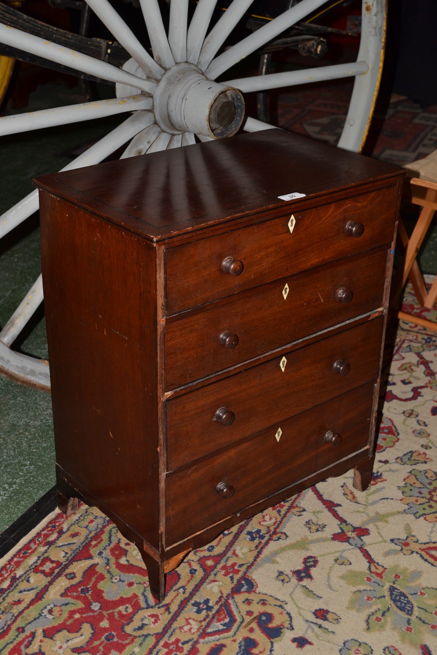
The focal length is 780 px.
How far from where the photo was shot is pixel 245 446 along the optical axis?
195 cm

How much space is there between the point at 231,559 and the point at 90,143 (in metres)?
3.20

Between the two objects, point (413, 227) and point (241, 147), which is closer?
point (241, 147)

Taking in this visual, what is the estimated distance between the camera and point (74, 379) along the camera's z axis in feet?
6.46

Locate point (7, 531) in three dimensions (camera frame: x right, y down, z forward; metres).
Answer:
(-0.59, 0.57, 2.18)

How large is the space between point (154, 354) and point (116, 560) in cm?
73

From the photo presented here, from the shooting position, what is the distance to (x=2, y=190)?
162 inches

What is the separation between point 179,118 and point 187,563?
124cm

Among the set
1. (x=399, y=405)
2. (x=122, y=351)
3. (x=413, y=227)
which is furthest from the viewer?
(x=413, y=227)

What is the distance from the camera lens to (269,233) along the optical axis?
173 cm

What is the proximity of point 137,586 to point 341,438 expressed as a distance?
674 millimetres

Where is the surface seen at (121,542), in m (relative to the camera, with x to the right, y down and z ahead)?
(-0.27, 0.59, 2.15)

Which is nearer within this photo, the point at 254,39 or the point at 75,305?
the point at 75,305

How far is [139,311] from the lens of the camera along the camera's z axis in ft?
5.45

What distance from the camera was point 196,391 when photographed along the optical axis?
1764 millimetres

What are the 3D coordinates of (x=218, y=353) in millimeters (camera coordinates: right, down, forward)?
(0, 58, 1765)

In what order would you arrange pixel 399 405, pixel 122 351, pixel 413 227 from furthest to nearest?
1. pixel 413 227
2. pixel 399 405
3. pixel 122 351

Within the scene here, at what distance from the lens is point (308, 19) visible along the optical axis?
302cm

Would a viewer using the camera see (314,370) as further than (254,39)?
No

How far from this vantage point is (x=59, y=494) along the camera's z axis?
2.23 m

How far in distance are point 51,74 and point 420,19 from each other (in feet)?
9.11

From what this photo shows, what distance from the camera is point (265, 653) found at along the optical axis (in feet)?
6.05

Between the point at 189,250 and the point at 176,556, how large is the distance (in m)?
0.79
